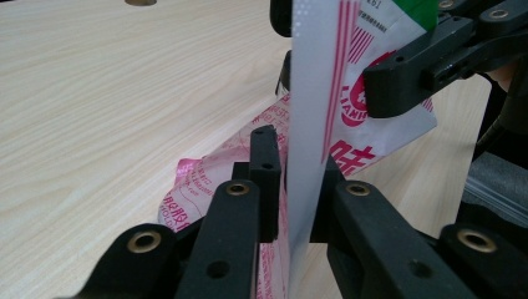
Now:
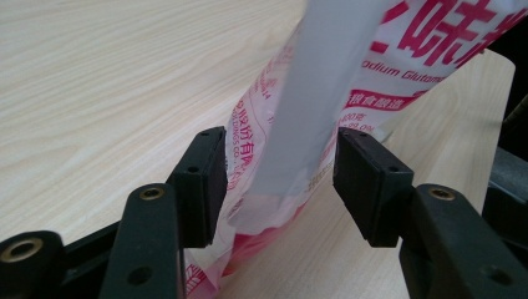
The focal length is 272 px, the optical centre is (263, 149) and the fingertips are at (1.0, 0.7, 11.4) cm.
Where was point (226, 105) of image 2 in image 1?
[210, 140]
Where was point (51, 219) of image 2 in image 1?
[45, 259]
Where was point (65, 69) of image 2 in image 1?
[62, 113]
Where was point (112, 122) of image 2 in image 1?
[104, 163]
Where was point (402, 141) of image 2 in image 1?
[378, 166]
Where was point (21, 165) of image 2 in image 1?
[20, 208]
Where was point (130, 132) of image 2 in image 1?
[120, 172]
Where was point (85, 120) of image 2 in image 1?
[79, 162]
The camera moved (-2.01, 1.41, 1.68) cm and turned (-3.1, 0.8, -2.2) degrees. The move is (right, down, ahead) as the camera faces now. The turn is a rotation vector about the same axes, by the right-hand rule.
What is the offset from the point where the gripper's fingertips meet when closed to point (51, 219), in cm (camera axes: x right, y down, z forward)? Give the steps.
In image 1: (45, 259)
Lens distortion: small
Corrected for the turn = (45, 259) rotated by (3.1, -0.8, 2.2) degrees = (39, 235)
Disparity in y = 235 - 219 = 16 px
Pixels from centre = 235 - 149 = 86 px
Depth = (focal length * move down - pixels from centre * move ahead) / disparity = (272 * 1.41 - 86 * 1.68) / 16 = (383.52 - 144.48) / 16 = 239.04 / 16 = 14.9 cm
Right of the camera: about -11.8 cm
Down from the camera: about 3.9 cm
From the fingertips = (right, down, depth) - fingertips = (-11.8, 3.9, 14.9) - (1.0, 0.7, 11.4) = (-12.8, 3.2, 3.5) cm
Between the fingers? no
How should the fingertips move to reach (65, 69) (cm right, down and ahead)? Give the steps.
In image 1: (62, 113)
Lens distortion: small, but the shift is too small to rely on once the turn is undone
Estimated depth: about 22.2 cm
Right of the camera: about -16.4 cm
Down from the camera: about -6.7 cm
From the fingertips = (right, down, depth) - fingertips = (-16.4, -6.7, 22.2) - (1.0, 0.7, 11.4) = (-17.4, -7.4, 10.8) cm
Between the fingers? no
